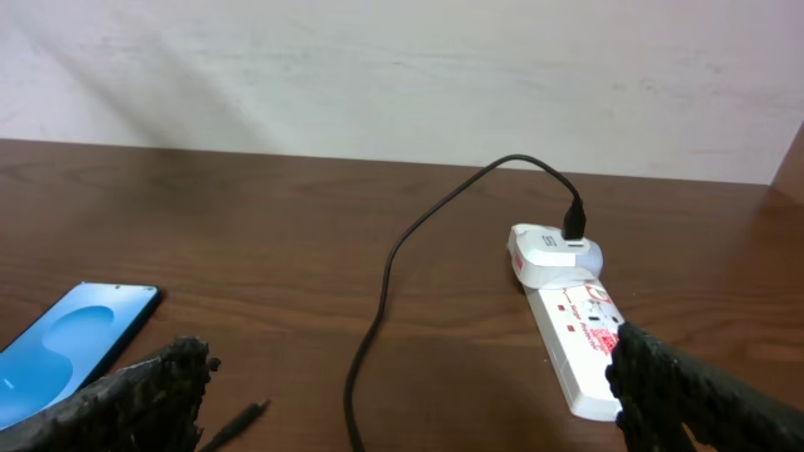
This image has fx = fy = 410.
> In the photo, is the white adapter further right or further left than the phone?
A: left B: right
B
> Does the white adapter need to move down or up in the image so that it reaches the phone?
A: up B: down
B
